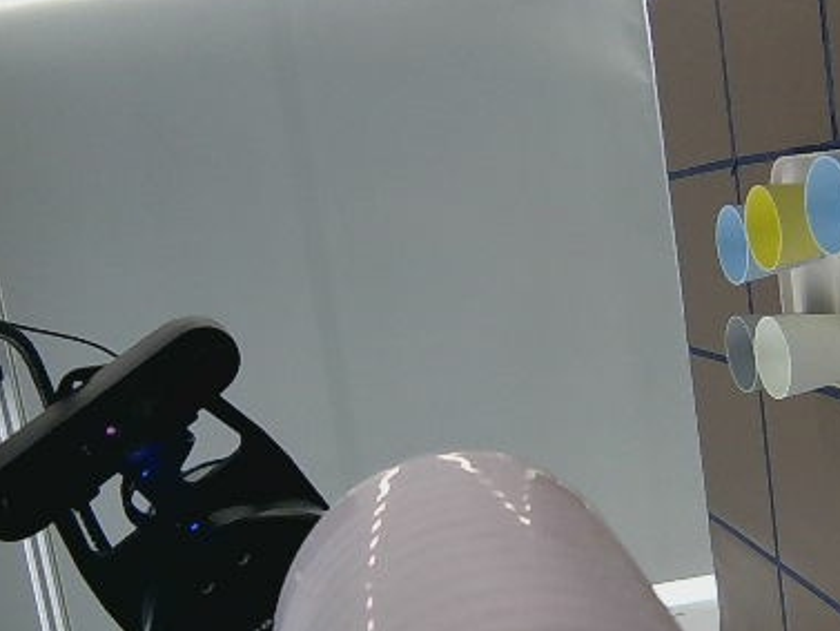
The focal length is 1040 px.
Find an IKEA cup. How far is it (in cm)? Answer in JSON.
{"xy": [809, 353], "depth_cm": 92.0}
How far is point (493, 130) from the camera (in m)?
2.150
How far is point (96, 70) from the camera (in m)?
2.096
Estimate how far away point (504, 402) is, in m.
2.269
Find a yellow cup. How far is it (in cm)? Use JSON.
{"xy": [774, 210], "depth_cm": 89.5}
